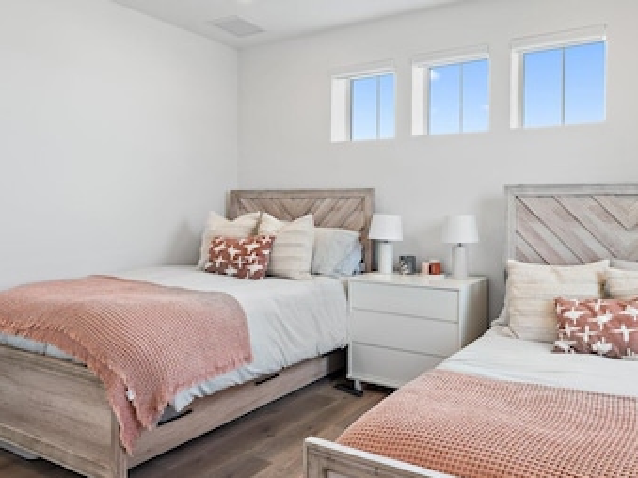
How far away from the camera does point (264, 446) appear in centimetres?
255

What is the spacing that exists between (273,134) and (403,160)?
1340mm

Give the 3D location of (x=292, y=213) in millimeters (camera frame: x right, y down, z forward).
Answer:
(-181, -222, 4212)

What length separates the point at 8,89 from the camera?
3.29 metres

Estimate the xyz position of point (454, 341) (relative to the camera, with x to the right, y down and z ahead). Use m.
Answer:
(0.82, 0.61, 2.81)

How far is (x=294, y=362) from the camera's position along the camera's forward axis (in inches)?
115

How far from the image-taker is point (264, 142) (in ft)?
14.7

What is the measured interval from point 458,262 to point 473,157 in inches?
29.7

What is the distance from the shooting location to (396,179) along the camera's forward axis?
3.64 metres

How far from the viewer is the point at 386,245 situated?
11.4 feet

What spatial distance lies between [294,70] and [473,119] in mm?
1664

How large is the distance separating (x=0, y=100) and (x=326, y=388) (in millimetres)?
2656

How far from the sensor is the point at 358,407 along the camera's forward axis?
9.73 ft

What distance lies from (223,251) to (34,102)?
147 cm

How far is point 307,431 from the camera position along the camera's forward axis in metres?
2.68

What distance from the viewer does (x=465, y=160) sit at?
10.8 ft

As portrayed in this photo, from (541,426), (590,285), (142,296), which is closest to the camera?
(541,426)

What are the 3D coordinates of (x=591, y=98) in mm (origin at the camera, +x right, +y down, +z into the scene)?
(1744, -895, 2822)

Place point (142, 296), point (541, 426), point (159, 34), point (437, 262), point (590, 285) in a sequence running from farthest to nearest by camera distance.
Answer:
point (159, 34)
point (437, 262)
point (142, 296)
point (590, 285)
point (541, 426)

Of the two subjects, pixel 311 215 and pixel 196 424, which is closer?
pixel 196 424

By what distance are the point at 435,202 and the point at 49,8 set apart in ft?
9.26

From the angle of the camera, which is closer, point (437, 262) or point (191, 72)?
point (437, 262)

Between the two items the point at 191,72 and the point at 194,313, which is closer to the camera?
the point at 194,313
